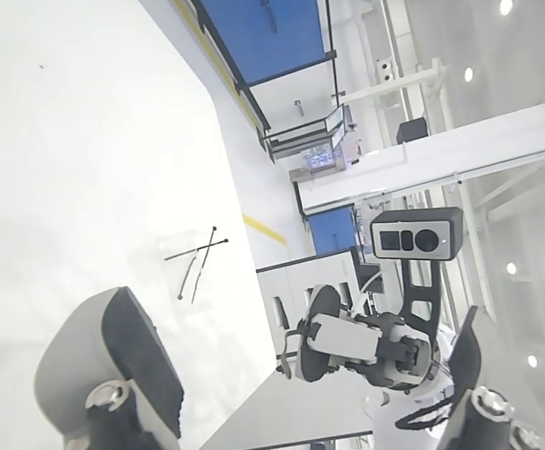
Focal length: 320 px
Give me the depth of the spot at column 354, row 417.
1.08 m

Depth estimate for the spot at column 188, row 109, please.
0.55 m

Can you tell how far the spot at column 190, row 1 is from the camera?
2.04 m

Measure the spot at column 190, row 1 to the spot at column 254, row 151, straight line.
1.04 m

